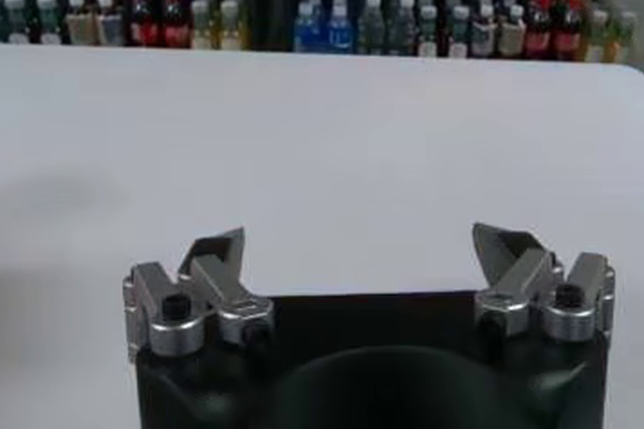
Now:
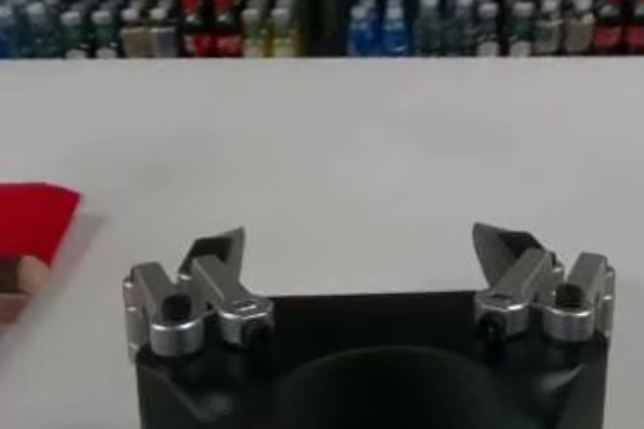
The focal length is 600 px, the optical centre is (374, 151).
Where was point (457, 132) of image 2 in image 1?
[390, 122]
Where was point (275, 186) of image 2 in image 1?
[225, 165]
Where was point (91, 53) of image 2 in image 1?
[34, 38]
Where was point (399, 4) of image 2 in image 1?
[344, 2]
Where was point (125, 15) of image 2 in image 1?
[70, 1]
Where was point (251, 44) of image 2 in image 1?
[199, 35]
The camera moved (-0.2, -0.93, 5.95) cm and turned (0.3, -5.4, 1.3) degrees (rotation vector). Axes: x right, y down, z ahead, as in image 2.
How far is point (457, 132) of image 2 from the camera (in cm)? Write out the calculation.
In image 1: (390, 122)
Lens distortion: small
Corrected for the turn = (390, 122) rotated by (-0.3, 5.4, -1.3) degrees = (446, 124)
Parallax in x = 446 - 457 = -11 px
Pixels from centre = 446 - 374 = 72 px
Depth = (focal length * move right - pixels from centre * move ahead) / parallax = (600 * (-0.2) - 72 * 5.95) / (-11) = (-120 - 428.4) / (-11) = -548.4 / (-11) = 49.9 cm
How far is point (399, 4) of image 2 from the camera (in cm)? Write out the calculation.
In image 1: (344, 2)
Lens distortion: small
Corrected for the turn = (344, 2) rotated by (-0.3, 5.4, -1.3) degrees = (397, 5)
Parallax in x = 397 - 399 = -2 px, too small to triangulate
Estimated depth ~ 143.9 cm
